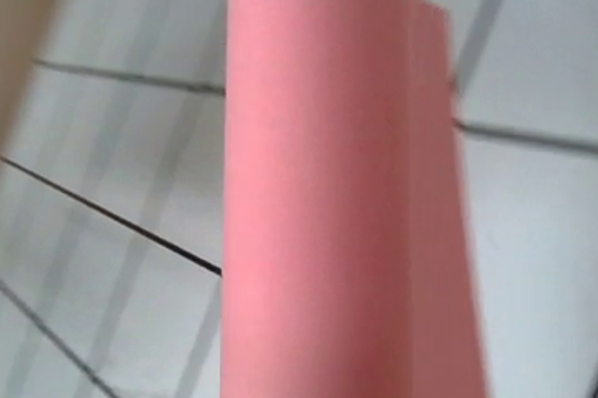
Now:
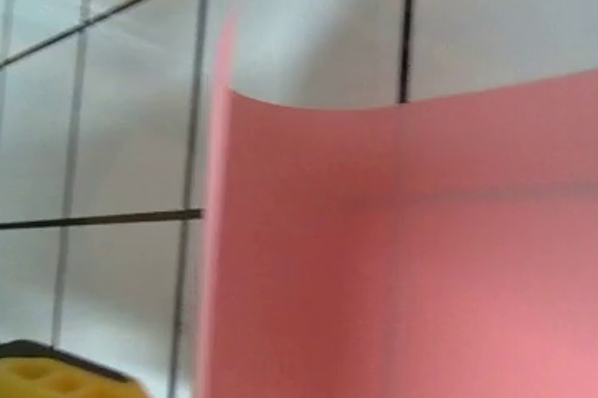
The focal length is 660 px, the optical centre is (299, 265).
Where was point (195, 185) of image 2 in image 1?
[463, 102]
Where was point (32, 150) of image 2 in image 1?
hidden
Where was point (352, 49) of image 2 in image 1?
out of view
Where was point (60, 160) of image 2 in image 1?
hidden
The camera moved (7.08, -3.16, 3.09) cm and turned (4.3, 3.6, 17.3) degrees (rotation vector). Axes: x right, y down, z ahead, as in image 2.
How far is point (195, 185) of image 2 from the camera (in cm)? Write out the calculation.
In image 1: (463, 102)
Lens distortion: small
Corrected for the turn = (463, 102) rotated by (-4.3, -3.6, -17.3) degrees = (371, 121)
Shift in x = 371 - 195 = 176 px
Pixels from centre = 371 - 299 = 72 px
Depth = (focal length * move right - pixels from centre * move ahead) / shift = (660 * 7.08 - 72 * 3.09) / 176 = (4672.8 - 222.48) / 176 = 4450.32 / 176 = 25.3 cm
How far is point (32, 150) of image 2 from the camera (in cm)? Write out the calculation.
In image 1: hidden, so can't triangulate
Depth ≈ 35.9 cm
